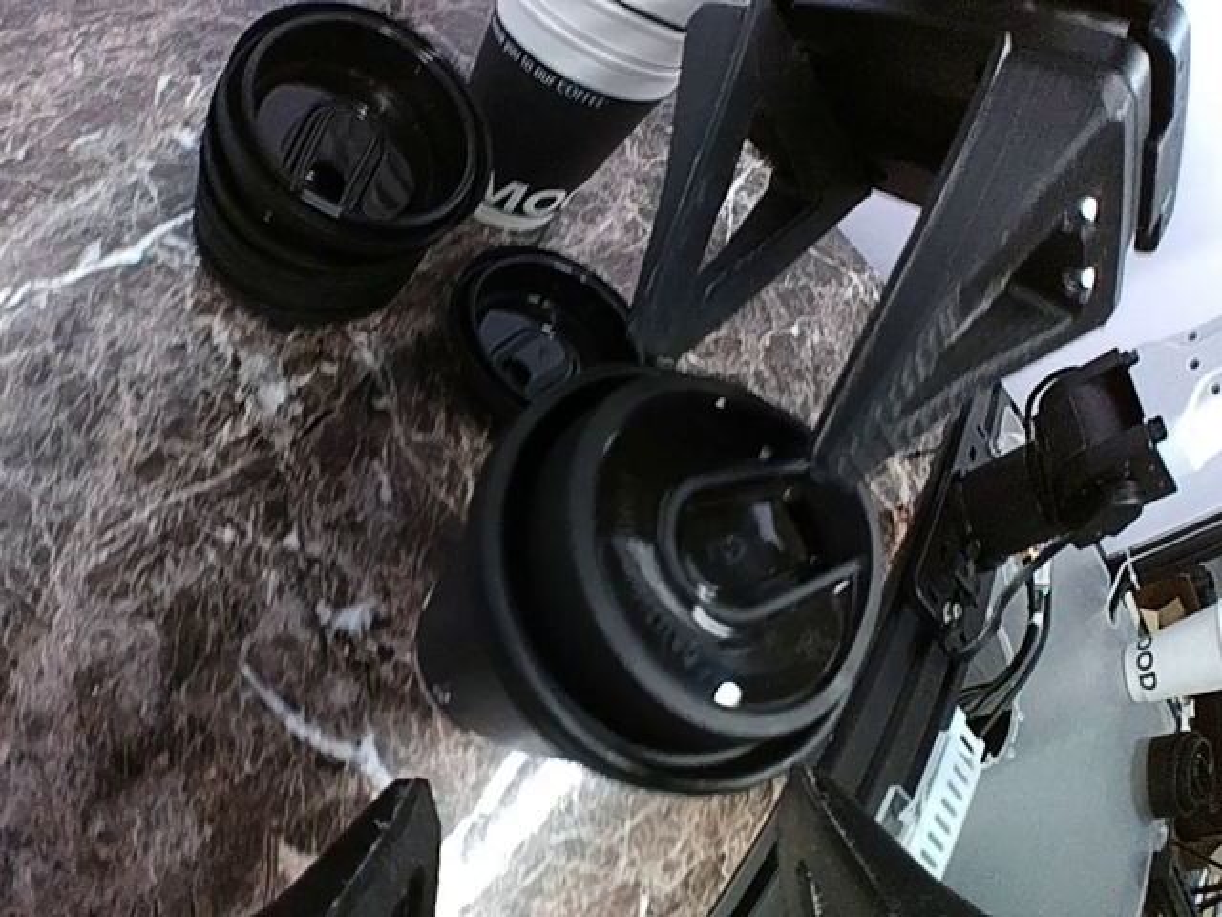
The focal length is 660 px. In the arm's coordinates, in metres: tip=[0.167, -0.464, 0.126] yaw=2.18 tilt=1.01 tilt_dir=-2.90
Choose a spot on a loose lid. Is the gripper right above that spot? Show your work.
Loose lid: at (545, 325)
Where the gripper would land: (425, 791)
Offset right in the image ≈ 0.031 m
Offset up in the image ≈ 0.182 m
Image right, in the arm's axes = (cos(yaw), sin(yaw)) = (cos(2.18), sin(2.18)) = (-0.572, 0.820)
Image up, in the arm's axes = (-sin(yaw), cos(yaw)) = (-0.820, -0.572)
Move = offset right × image right + offset up × image up = 0.031 × (-0.572, 0.820) + 0.182 × (-0.820, -0.572) = (-0.167, -0.079) m
Target = tip + move = (0.167, -0.464) + (-0.167, -0.079) = (0.000, -0.543) m
Distance to move = √((-0.167)² + (-0.079)²) = 0.185 m
Lined up (within 0.02 m)? 0.185 ≥ 0.02, so no
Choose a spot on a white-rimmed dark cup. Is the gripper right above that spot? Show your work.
White-rimmed dark cup: at (573, 86)
Where the gripper would land: (425, 791)
Offset right in the image ≈ -0.001 m
Offset up in the image ≈ 0.223 m
Image right, in the arm's axes = (cos(yaw), sin(yaw)) = (cos(2.18), sin(2.18)) = (-0.572, 0.820)
Image up, in the arm's axes = (-sin(yaw), cos(yaw)) = (-0.820, -0.572)
Move = offset right × image right + offset up × image up = -0.001 × (-0.572, 0.820) + 0.223 × (-0.820, -0.572) = (-0.182, -0.128) m
Target = tip + move = (0.167, -0.464) + (-0.182, -0.128) = (-0.015, -0.592) m
Distance to move = √((-0.182)² + (-0.128)²) = 0.223 m
Lined up (within 0.02 m)? 0.223 ≥ 0.02, so no
